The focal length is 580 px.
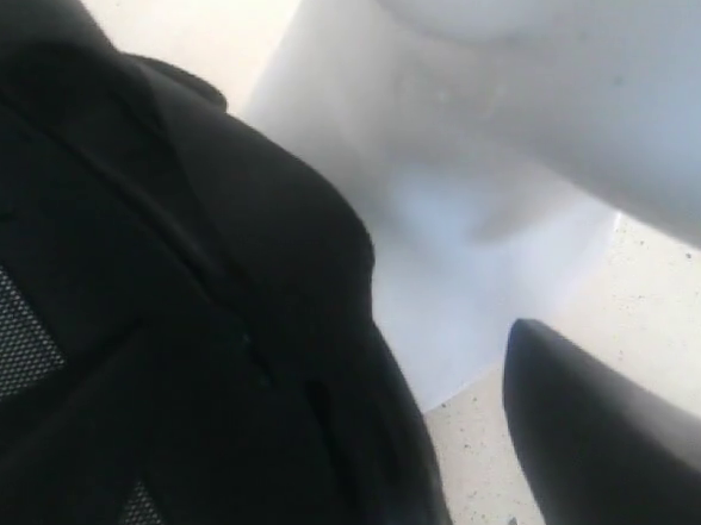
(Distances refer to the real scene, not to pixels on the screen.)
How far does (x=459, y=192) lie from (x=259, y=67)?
0.381 feet

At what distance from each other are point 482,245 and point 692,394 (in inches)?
4.27

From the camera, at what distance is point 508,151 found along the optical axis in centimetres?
27.6

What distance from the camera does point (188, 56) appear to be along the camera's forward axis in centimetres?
28.4

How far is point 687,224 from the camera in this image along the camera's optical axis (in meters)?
0.274

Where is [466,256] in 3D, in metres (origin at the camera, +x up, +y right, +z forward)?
(0.003, 0.052, 0.265)

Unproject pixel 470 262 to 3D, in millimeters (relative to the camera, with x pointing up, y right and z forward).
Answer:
(0, 54, 264)

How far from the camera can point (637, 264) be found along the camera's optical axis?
275mm

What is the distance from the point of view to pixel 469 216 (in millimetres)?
269

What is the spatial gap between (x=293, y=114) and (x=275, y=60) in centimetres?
3.2

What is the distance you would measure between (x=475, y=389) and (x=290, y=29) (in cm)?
19.4

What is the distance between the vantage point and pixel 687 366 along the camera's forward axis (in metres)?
0.264

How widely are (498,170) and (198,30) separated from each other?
6.44 inches

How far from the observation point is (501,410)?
0.815 feet

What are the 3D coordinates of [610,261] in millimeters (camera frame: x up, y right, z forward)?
(1, 120, 274)

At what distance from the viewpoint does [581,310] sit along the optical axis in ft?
0.874

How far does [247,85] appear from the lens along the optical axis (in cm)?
28.3

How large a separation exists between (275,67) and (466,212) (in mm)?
118
